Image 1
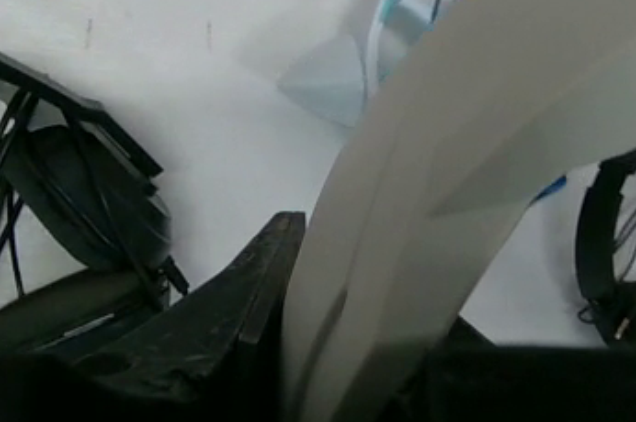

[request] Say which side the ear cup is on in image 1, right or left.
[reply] Left.
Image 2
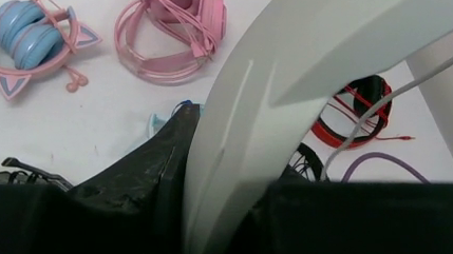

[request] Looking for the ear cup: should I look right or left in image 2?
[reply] Left.
